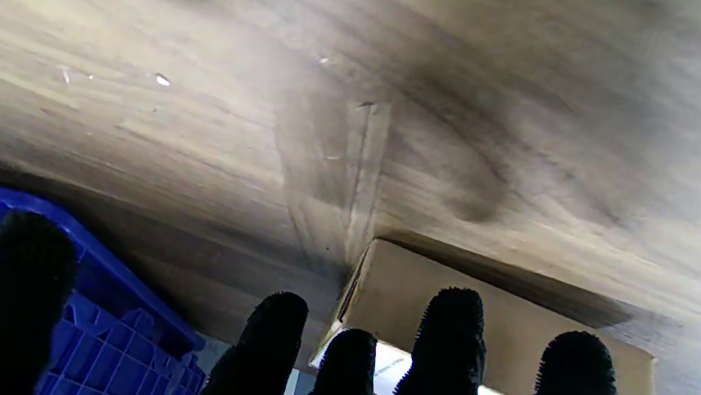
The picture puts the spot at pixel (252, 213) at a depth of 21.0 centimetres.
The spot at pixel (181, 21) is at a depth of 12.5 centimetres.
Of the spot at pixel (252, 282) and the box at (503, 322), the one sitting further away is the spot at pixel (252, 282).
